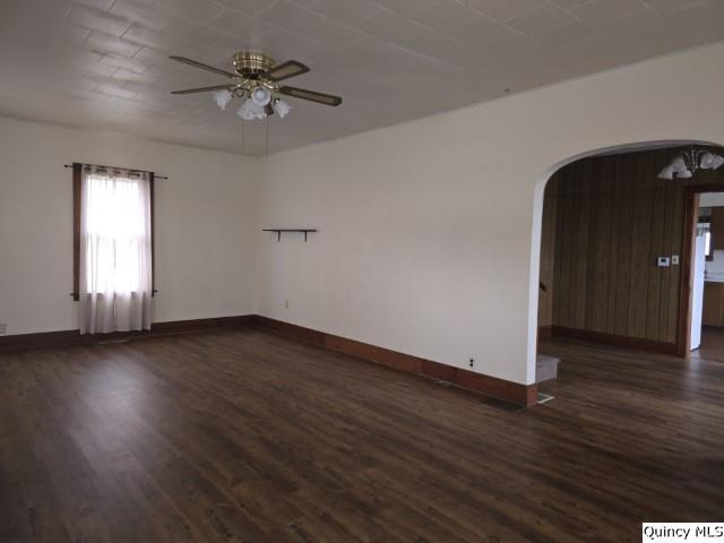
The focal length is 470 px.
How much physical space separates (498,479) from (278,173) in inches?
223

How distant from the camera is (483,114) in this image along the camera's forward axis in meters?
4.46

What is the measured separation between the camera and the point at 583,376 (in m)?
5.13

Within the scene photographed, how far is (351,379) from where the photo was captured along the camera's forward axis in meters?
4.85

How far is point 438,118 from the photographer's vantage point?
192 inches

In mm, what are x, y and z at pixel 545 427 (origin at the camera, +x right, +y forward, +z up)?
(1441, 3688, -1219)

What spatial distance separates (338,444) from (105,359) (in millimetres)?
3524

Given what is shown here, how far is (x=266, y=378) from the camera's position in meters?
4.84

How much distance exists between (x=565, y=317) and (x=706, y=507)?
498cm

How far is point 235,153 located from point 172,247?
5.82ft

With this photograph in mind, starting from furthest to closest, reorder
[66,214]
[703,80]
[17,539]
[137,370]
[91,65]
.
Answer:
[66,214] → [137,370] → [91,65] → [703,80] → [17,539]

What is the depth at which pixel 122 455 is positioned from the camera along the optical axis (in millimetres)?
3051

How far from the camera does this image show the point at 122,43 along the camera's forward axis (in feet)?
10.8

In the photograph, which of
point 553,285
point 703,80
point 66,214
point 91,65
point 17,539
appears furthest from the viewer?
point 553,285

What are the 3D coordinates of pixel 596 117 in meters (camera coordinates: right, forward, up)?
(1.82, 3.66, 1.20)

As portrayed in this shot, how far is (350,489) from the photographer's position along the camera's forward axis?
2.71 metres

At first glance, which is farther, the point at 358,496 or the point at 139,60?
the point at 139,60

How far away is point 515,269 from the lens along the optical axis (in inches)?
166

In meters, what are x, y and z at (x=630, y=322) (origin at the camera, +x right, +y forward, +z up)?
(3.77, 6.59, -0.72)

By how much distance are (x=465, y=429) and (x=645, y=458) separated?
1.20 metres

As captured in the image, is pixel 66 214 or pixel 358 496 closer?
pixel 358 496

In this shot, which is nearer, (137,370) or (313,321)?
(137,370)

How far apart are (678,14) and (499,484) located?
2905 millimetres
